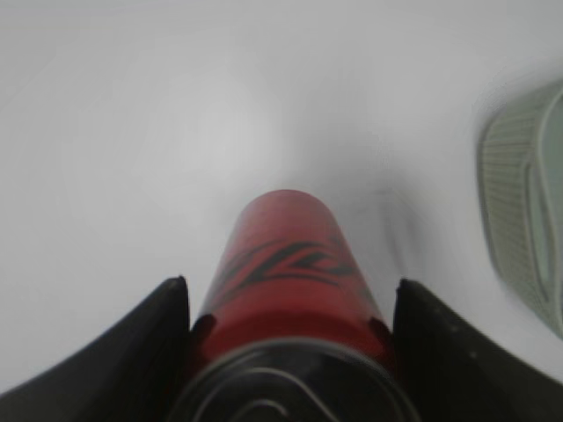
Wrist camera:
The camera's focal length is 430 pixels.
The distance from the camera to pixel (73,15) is 27.7 centimetres.
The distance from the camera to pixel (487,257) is 29.7 centimetres.
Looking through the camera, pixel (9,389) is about 30.5 centimetres away.
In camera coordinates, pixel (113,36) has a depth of 27.9 centimetres.
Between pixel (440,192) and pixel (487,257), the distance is 5.5 centimetres.
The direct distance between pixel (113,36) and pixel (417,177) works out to 21.9 centimetres.
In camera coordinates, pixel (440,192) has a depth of 29.2 centimetres.
